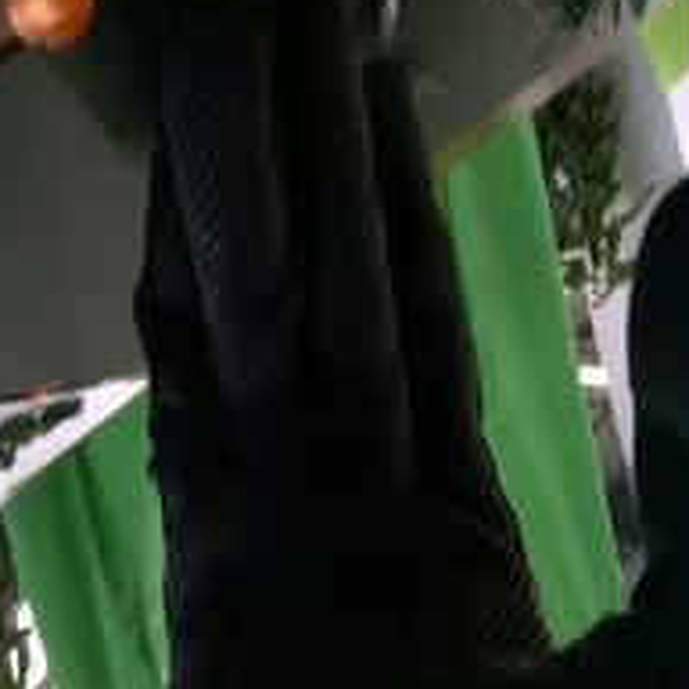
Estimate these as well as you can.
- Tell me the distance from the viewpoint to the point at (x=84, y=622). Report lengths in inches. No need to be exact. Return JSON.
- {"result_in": 51}
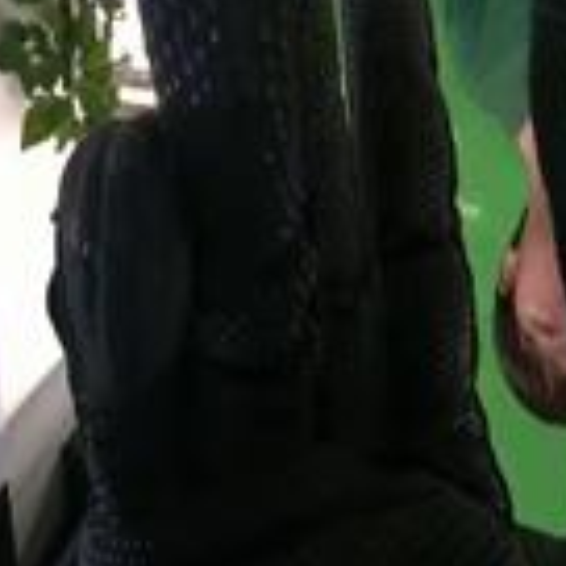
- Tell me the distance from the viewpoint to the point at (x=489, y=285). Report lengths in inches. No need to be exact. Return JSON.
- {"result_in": 54}
